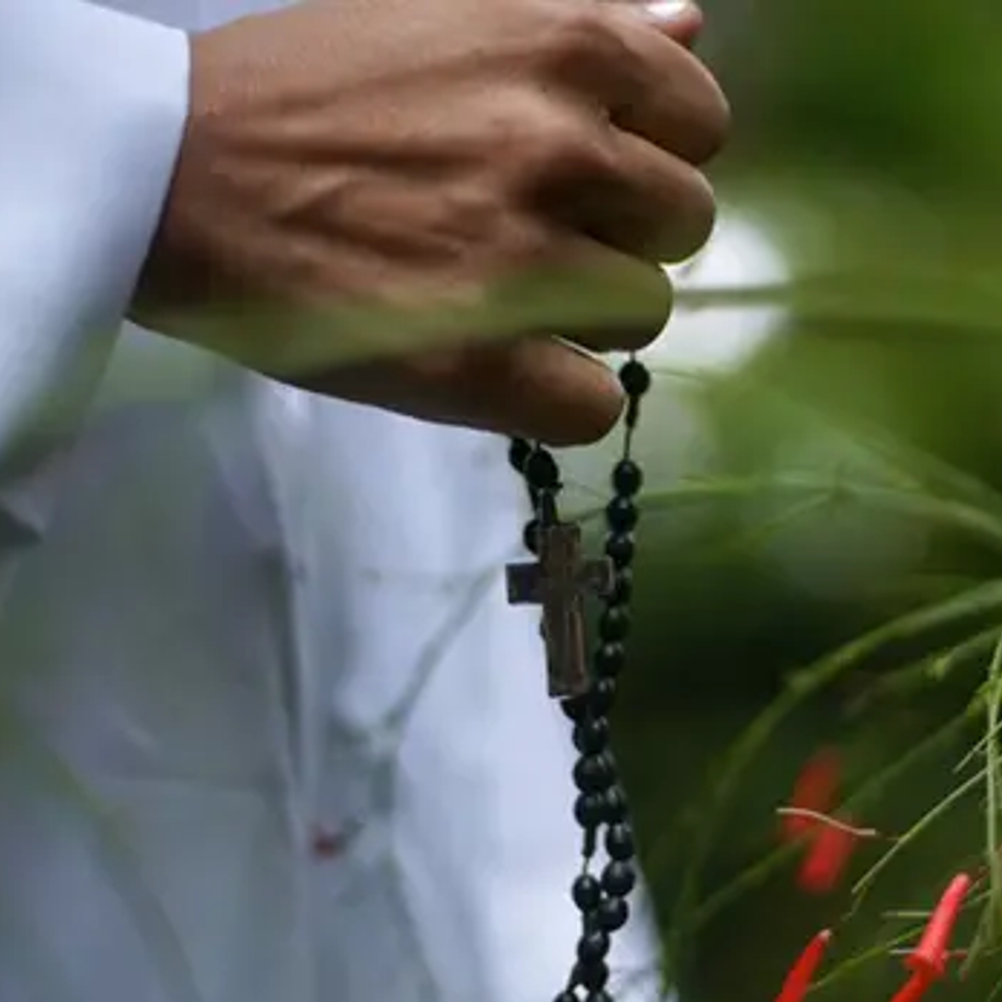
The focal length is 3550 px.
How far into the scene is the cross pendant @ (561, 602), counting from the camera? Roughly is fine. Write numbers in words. Twenty-seven inches.
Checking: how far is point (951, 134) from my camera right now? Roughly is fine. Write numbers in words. Twenty-two inches.
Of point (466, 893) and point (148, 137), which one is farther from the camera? Point (466, 893).
